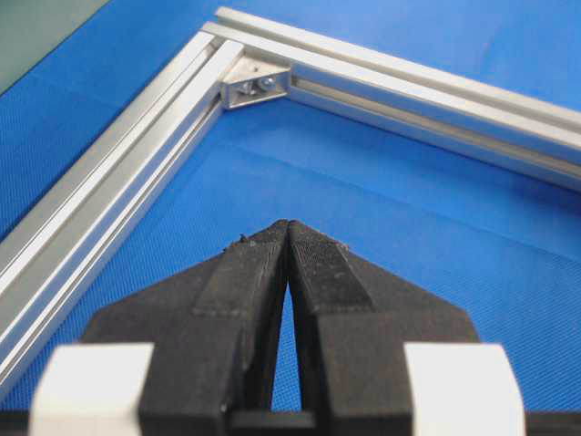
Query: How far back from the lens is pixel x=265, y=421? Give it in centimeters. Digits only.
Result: 6.9
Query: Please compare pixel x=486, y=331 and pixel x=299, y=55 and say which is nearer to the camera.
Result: pixel x=486, y=331
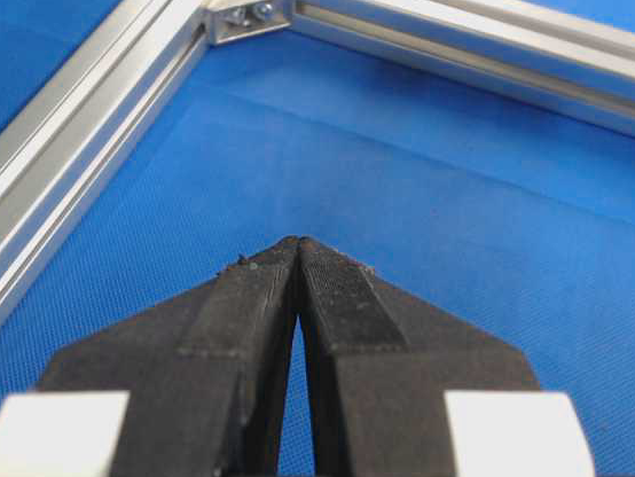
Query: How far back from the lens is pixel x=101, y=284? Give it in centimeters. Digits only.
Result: 23.1
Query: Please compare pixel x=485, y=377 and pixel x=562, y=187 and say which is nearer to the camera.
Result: pixel x=485, y=377
